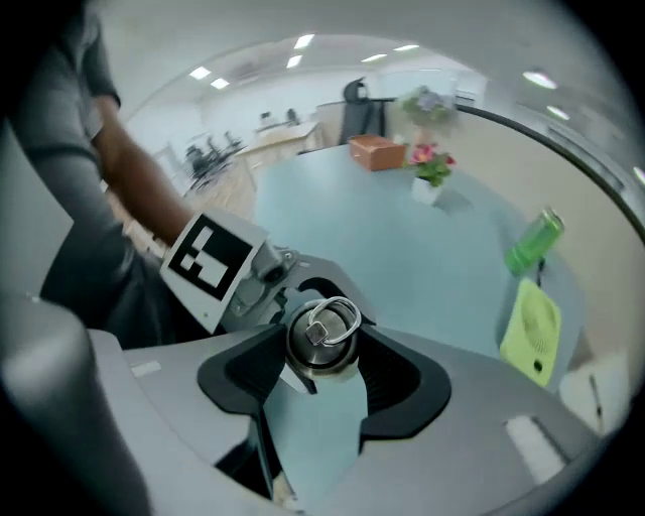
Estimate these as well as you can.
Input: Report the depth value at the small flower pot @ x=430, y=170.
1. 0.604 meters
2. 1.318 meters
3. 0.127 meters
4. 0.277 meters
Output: 4
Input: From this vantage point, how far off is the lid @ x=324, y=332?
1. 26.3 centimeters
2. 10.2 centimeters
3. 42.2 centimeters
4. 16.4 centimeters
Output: 2
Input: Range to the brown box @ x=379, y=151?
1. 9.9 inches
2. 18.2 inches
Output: 2
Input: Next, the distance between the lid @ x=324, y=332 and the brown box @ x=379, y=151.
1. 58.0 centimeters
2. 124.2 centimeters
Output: 1
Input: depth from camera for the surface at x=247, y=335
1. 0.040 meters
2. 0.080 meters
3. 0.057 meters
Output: 2
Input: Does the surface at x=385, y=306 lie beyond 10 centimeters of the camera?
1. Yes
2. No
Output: 1
